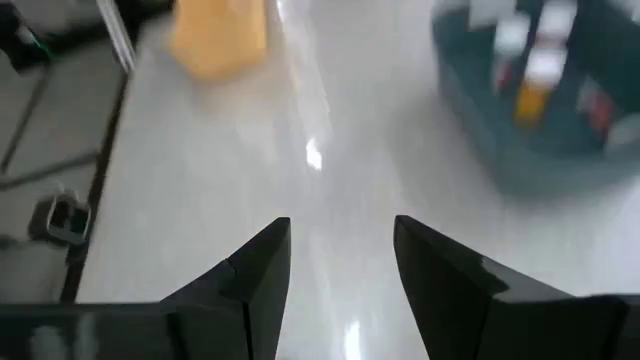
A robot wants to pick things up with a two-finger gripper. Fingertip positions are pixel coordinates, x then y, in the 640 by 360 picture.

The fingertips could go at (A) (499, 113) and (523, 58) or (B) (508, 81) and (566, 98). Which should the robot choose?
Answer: B

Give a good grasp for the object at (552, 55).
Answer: [[507, 84], [564, 96]]

